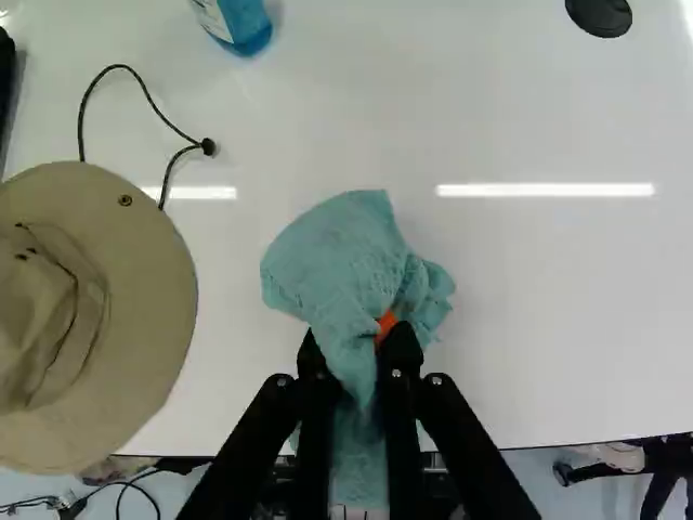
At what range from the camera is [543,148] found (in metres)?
0.28

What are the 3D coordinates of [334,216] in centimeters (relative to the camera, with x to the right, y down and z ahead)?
(-1.1, -2.7, 13.1)

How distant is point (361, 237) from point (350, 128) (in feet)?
0.72

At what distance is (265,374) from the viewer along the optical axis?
256mm

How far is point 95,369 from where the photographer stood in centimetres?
24.0

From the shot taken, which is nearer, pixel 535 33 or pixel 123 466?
pixel 535 33

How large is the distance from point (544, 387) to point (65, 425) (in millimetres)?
455

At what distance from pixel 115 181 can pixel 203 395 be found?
25.6 centimetres

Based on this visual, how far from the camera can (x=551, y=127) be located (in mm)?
287

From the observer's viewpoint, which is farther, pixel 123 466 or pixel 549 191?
pixel 123 466

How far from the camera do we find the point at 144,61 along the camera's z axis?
1.010ft

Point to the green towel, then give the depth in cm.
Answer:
(344, 261), 11.9 cm

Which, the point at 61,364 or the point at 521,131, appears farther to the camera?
the point at 521,131

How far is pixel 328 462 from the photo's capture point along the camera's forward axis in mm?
93

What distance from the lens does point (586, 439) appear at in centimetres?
24.4

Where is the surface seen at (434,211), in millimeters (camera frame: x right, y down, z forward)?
(85, -62, 277)

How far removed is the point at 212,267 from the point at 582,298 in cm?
38.6

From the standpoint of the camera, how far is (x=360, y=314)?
113 millimetres
